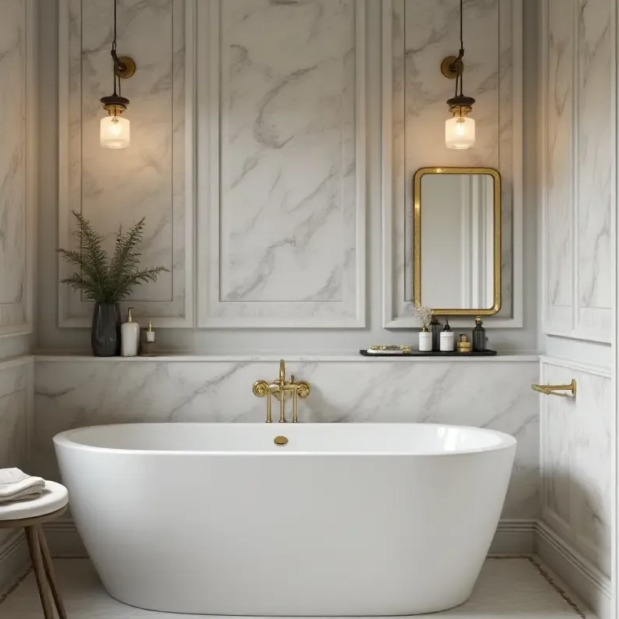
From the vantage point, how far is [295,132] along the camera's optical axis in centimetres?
395

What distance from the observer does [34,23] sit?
3.83m

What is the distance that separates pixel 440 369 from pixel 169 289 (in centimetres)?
135

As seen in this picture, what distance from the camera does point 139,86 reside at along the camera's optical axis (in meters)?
3.93

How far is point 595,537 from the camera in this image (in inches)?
125

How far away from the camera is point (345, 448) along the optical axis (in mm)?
3692

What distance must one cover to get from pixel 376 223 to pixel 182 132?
1032 mm

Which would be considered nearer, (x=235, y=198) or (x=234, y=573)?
(x=234, y=573)

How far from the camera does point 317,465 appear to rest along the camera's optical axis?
115 inches

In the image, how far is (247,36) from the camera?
394 centimetres

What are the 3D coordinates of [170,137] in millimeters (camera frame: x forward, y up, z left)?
(3930, 828, 670)

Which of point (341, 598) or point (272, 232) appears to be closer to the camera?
point (341, 598)

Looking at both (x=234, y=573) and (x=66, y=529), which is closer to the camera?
(x=234, y=573)

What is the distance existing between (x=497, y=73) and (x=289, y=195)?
1169mm

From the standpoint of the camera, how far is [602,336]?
314 cm

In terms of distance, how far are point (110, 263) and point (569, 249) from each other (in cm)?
211

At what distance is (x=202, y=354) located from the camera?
3.93m

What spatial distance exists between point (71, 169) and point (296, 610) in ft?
7.51

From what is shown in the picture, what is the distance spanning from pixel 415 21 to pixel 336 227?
3.46 ft

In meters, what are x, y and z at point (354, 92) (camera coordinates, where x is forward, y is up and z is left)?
(3.96, 1.05, -0.21)

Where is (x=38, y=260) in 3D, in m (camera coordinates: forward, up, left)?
(3.92, 0.24, 1.31)
